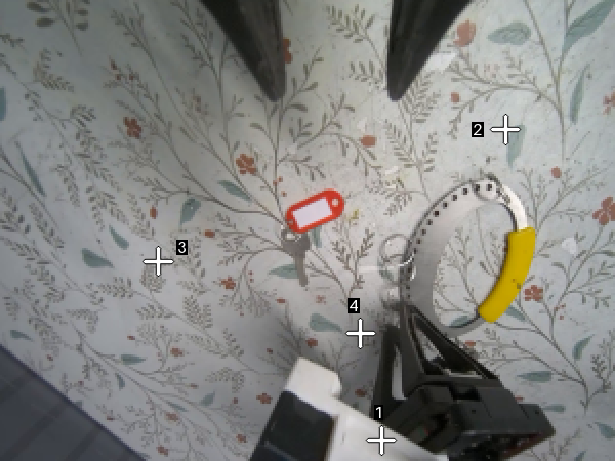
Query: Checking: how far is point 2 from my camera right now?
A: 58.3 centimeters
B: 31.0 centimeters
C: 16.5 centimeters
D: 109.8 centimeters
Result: C
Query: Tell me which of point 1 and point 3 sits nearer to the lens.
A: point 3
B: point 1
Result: B
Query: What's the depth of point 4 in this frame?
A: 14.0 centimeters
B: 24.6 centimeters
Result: B
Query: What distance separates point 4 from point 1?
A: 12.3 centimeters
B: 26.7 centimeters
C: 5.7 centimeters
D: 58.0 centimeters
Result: A
